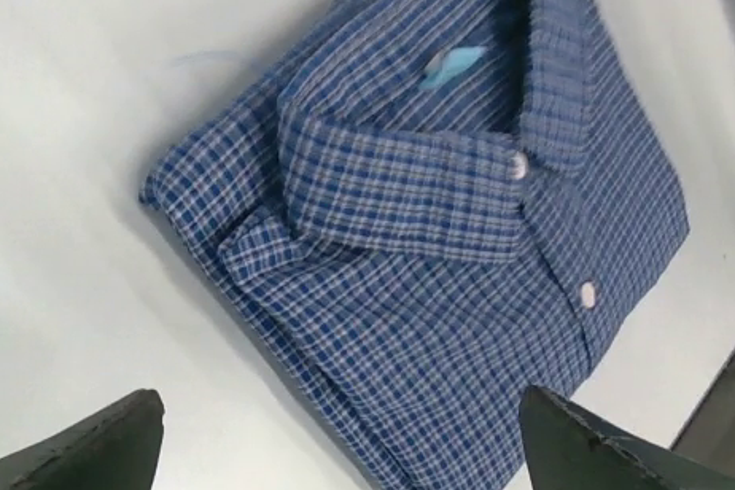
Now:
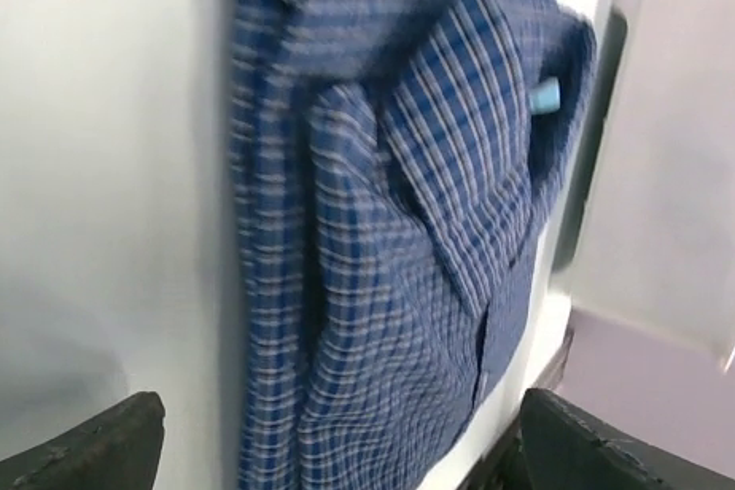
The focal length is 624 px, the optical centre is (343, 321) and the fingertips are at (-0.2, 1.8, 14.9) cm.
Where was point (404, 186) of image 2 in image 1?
[333, 244]
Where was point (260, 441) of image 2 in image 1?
[343, 441]
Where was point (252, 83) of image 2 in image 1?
[190, 258]
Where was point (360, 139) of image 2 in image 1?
[269, 249]
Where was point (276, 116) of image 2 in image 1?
[208, 271]
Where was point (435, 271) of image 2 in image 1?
[425, 263]
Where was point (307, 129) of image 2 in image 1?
[227, 274]
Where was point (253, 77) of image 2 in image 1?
[190, 254]
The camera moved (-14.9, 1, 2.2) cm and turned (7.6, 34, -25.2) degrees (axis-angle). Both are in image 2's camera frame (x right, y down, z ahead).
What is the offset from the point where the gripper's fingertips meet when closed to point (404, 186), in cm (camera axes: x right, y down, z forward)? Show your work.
Match in image 1: (333, 244)
Lens distortion: small
With the camera's turn undone = (333, 244) rotated by (-7.6, -34, 25.2) degrees = (-51, 231)
Shift in x = -51 - 404 = -455 px
Pixels from centre = -51 - 343 = -394 px
Depth = (focal length · move right - pixels from centre · move ahead) / shift = (624 · (-14.9) - (-394) · 2.2) / (-455) = (-9297.6 - (-866.8)) / (-455) = -8430.8 / (-455) = 18.5 cm
Right of the camera = (x - centre x) · depth / focal length = (404 - 343) · 18.5 / 624 = 1.8 cm
Down from the camera = (y - centre y) · depth / focal length = (186 - 321) · 18.5 / 624 = -4.0 cm
From the fingertips = (right, down, depth) - fingertips = (1.8, -4.0, 18.5) - (-0.2, 1.8, 14.9) = (2.0, -5.8, 3.6) cm
Would closing now pinch that exact spot? no
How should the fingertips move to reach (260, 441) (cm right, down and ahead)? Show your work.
Match in image 1: (343, 441)
Lens distortion: small
With the camera's turn undone = (343, 441) rotated by (-7.6, -34, 25.2) degrees = (-169, 457)
Shift in x = -169 - 260 = -429 px
Pixels from centre = -169 - 343 = -512 px
Depth = (focal length · move right - pixels from centre · move ahead) / shift = (624 · (-14.9) - (-512) · 2.2) / (-429) = (-9297.6 - (-1126.4)) / (-429) = -8171.2 / (-429) = 19.0 cm
Right of the camera = (x - centre x) · depth / focal length = (260 - 343) · 19.0 / 624 = -2.5 cm
Down from the camera = (y - centre y) · depth / focal length = (441 - 321) · 19.0 / 624 = 3.7 cm
From the fingertips = (right, down, depth) - fingertips = (-2.5, 3.7, 19.0) - (-0.2, 1.8, 14.9) = (-2.3, 1.9, 4.1) cm
Would closing now pinch that exact spot? no
